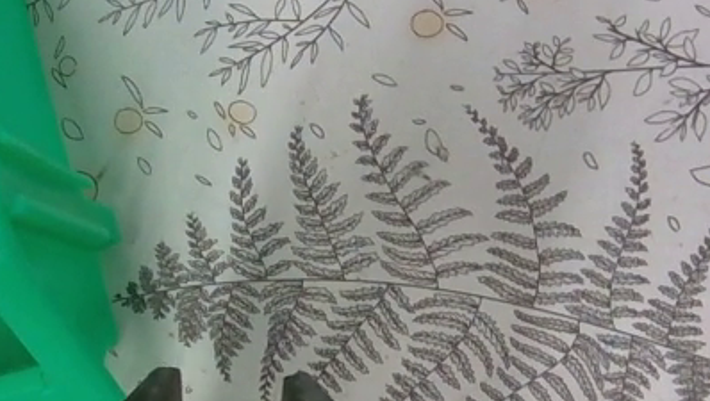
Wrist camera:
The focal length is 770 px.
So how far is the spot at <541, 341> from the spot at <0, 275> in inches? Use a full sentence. The vector from the spot at <541, 341> to the spot at <0, 275> has a length of 5 in.
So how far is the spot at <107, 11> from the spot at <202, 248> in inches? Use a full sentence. The vector from the spot at <107, 11> to the spot at <202, 248> has a length of 3 in.
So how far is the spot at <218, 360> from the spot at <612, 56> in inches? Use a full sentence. The vector from the spot at <218, 360> to the spot at <612, 56> has a length of 5 in.
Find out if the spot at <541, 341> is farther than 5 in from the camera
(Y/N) Y
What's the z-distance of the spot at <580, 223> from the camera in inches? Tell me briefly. The scene depth at the spot at <580, 223> is 8 in.
